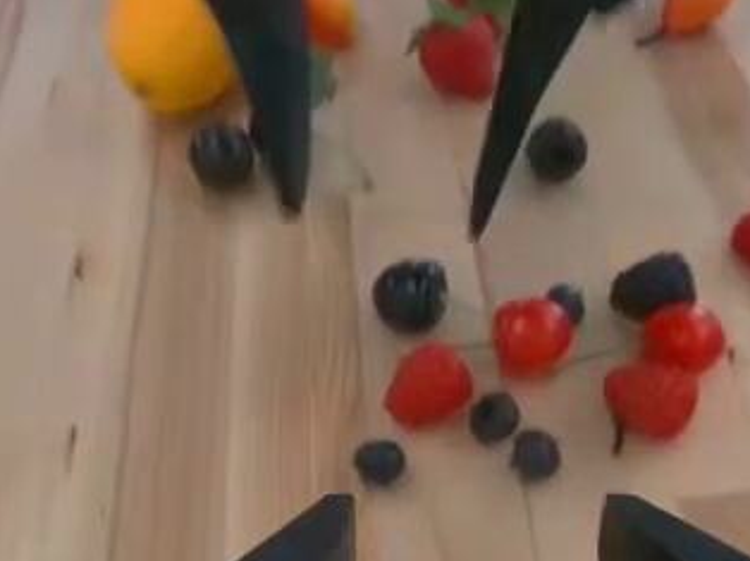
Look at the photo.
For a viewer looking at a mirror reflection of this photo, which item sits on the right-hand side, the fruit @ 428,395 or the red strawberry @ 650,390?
the fruit
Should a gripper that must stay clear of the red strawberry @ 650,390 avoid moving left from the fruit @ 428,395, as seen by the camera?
no
